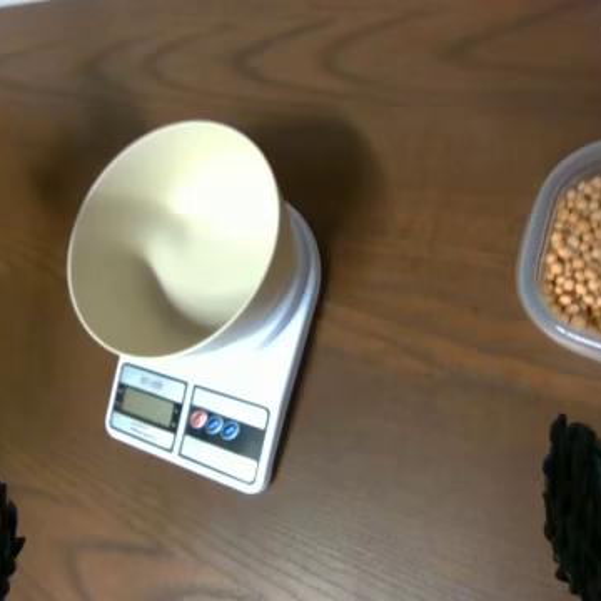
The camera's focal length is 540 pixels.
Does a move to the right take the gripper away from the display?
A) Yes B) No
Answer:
A
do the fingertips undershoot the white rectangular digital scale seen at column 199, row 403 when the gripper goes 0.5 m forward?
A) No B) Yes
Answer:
A
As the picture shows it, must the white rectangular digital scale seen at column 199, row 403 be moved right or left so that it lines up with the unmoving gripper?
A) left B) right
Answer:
B
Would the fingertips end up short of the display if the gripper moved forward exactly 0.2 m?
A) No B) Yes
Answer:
B
